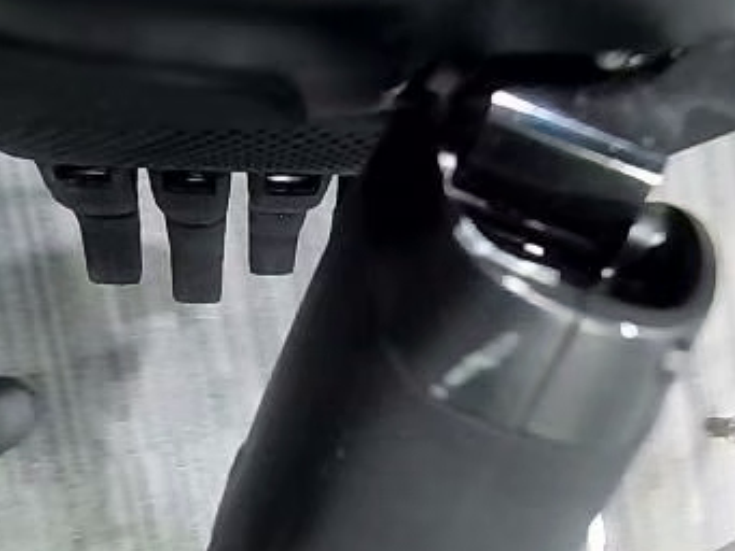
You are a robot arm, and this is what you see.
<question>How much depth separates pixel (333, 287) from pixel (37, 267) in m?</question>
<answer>about 0.466 m</answer>
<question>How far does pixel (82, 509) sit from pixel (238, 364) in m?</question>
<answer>about 0.194 m</answer>
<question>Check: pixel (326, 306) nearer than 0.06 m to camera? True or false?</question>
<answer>false</answer>
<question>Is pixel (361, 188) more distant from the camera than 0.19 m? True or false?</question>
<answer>false</answer>
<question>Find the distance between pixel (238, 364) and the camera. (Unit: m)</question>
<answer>about 0.634 m</answer>
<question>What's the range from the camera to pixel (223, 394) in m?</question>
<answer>about 0.626 m</answer>
